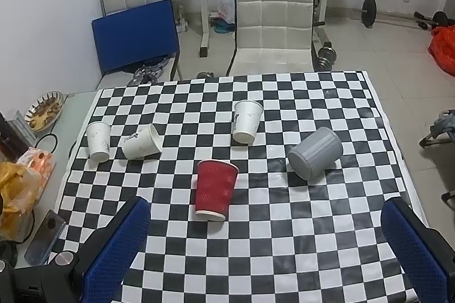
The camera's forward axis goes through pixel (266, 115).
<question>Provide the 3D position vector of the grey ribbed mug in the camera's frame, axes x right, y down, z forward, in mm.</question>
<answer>(123, 69, 606)</answer>
